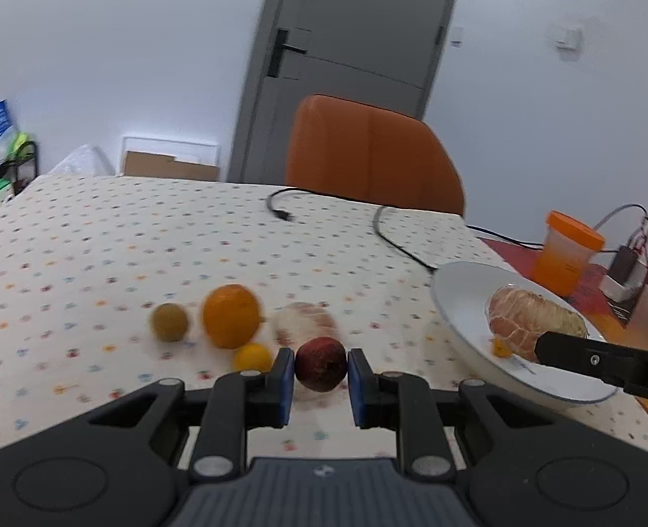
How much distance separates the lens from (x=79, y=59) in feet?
4.030

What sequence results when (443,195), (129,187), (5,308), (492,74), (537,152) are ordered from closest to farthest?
1. (5,308)
2. (129,187)
3. (443,195)
4. (537,152)
5. (492,74)

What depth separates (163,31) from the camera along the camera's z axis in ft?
4.234

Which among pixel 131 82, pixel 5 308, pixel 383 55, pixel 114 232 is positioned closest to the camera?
pixel 5 308

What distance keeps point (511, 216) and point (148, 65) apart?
1.611 m

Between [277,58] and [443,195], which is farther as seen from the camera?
[277,58]

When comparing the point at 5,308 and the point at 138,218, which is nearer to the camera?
the point at 5,308

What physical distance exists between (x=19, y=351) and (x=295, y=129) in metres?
0.548

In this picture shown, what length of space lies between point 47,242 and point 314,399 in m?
0.288

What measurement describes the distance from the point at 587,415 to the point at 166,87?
176.6cm

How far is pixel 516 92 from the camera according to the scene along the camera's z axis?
44.09 inches

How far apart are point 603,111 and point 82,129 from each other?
2.035 meters

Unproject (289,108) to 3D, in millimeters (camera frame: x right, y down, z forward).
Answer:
(-158, -711, 1604)

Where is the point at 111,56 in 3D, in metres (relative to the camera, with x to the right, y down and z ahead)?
(-0.948, -0.929, 1.274)

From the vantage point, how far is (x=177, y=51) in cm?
135.4

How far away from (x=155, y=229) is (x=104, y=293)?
0.394 ft

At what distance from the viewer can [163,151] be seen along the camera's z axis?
1.540 metres

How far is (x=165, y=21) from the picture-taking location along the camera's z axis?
126.7 centimetres

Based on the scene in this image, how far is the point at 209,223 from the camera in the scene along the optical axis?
0.398 meters

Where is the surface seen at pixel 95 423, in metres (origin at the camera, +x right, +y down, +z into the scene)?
(-0.053, 0.037, 0.068)

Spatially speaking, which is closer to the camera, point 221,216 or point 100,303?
point 100,303

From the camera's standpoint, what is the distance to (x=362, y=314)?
0.307 m

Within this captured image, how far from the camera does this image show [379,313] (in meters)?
0.316
